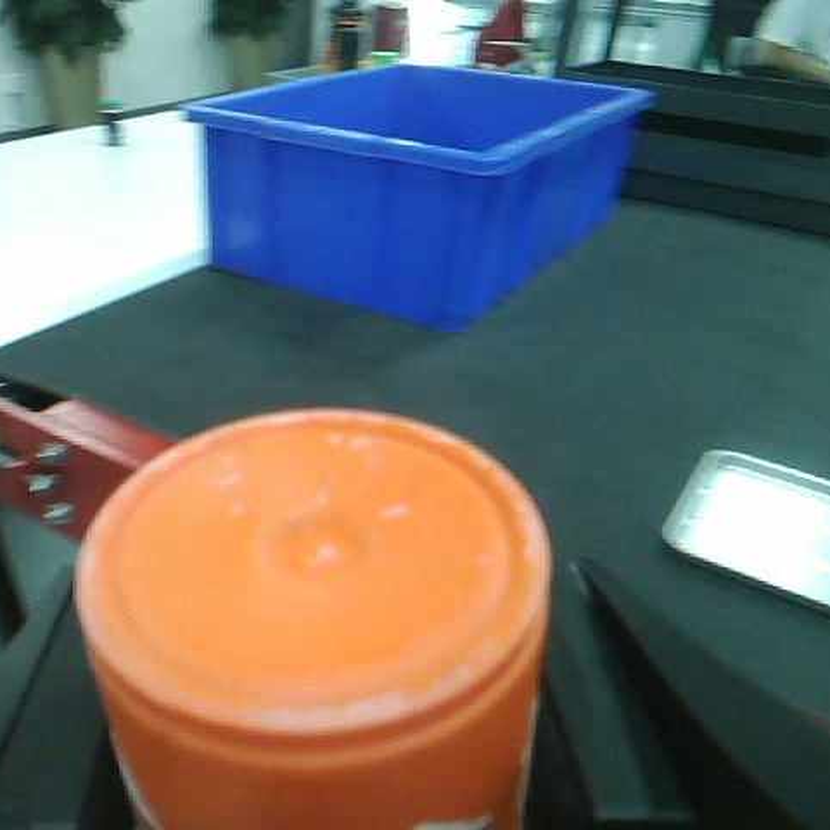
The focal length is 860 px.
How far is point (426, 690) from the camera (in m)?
0.071
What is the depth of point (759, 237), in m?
1.101
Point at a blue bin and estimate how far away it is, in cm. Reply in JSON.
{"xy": [412, 182], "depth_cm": 79.6}
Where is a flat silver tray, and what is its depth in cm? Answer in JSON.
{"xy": [775, 538], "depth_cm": 56.6}
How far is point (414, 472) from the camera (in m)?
0.089
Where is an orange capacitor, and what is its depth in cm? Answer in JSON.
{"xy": [317, 590], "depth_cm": 7.8}
